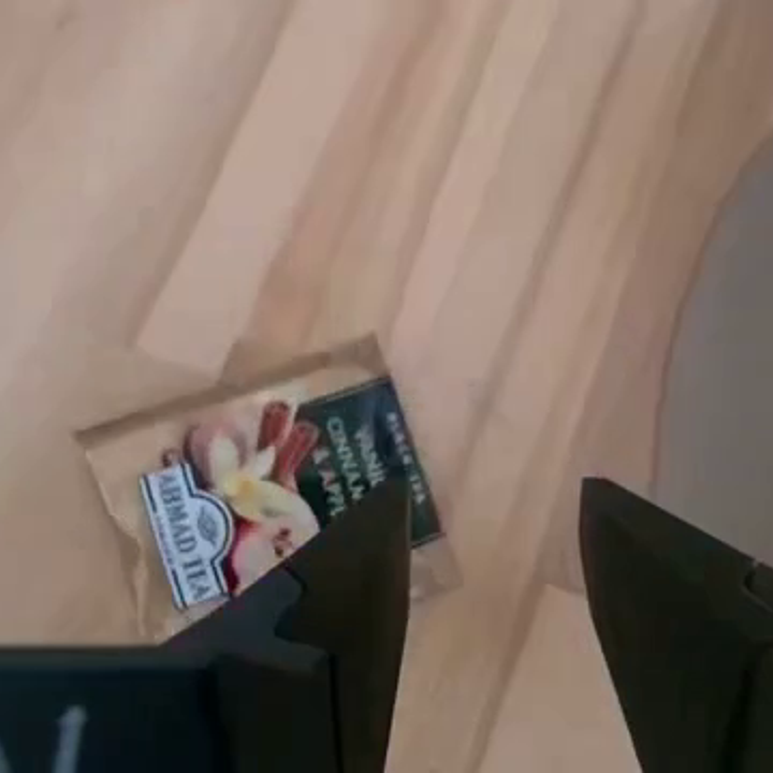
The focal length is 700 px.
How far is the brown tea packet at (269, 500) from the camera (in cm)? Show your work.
True size ≈ 7.1 cm
Endpoints: (131, 544), (418, 455)
Size in pixels = √((418 − 131)² + (544 − 455)²) = 300 px
Depth = focal length × true size ÷ size in pixels = 700 × 7.1 ÷ 300 = 16.6 cm
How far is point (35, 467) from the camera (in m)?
0.167
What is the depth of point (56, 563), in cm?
16.4
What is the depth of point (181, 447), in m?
0.167
